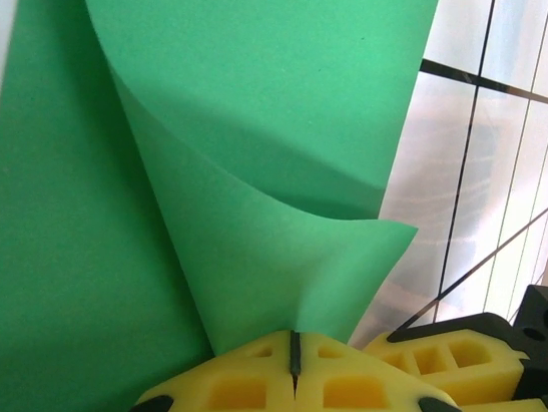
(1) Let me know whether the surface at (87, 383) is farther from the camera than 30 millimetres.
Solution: yes
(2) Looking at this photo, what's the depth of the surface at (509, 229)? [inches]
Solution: 10.8 inches
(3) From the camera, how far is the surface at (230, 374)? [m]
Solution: 0.072 metres
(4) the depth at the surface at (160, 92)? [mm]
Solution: 62 millimetres
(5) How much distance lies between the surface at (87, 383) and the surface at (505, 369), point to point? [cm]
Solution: 10.3 centimetres
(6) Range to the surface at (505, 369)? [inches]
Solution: 4.1 inches
